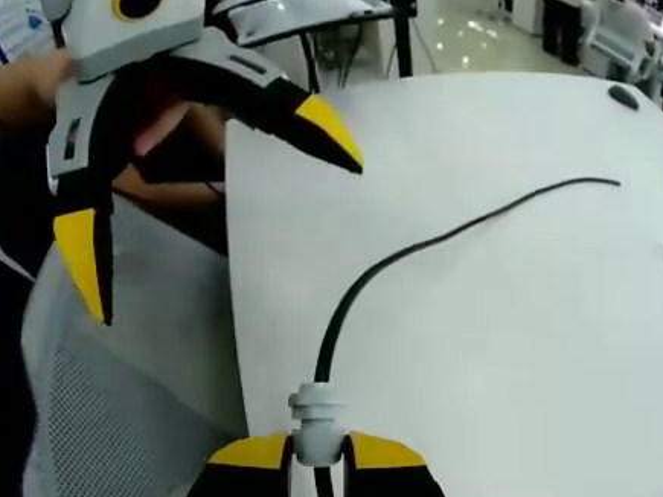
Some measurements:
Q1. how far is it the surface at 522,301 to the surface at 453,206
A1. approximately 13.4 cm

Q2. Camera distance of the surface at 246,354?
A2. approximately 28.6 cm

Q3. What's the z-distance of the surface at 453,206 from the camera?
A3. approximately 35.6 cm

